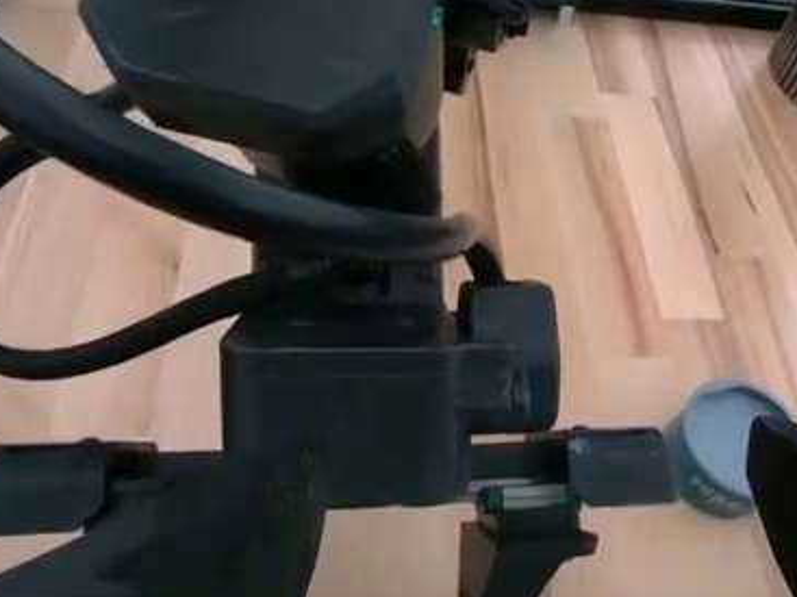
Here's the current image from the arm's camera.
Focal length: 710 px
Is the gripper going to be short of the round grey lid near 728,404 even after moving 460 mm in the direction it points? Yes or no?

No.

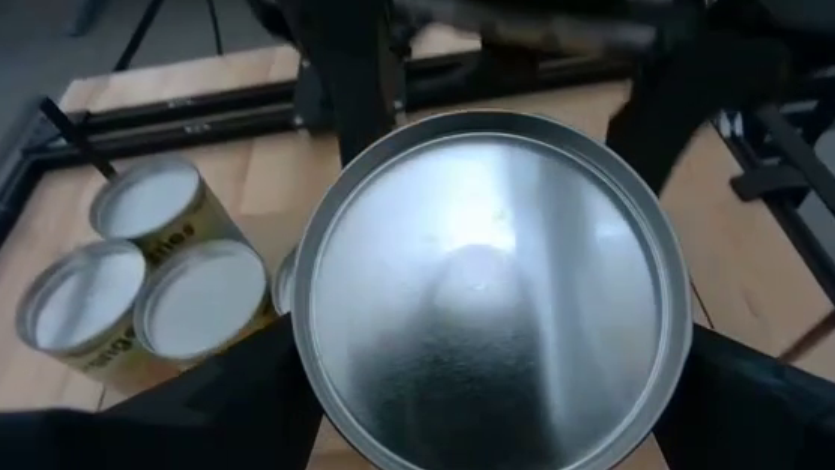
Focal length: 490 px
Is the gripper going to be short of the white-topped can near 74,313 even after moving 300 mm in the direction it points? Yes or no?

No.

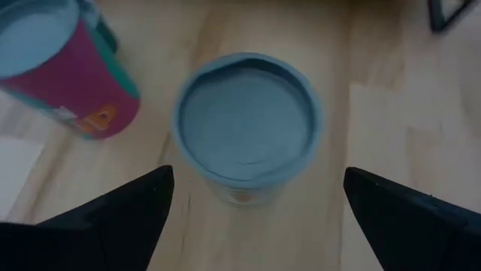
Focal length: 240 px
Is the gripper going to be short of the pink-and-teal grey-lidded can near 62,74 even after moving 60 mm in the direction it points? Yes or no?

No.

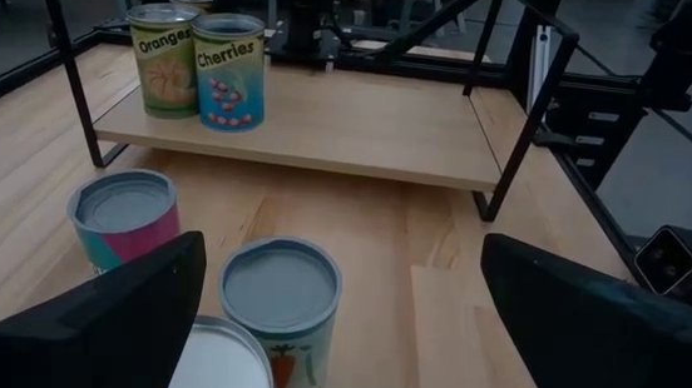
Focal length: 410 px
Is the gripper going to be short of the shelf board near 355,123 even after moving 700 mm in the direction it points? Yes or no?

No.

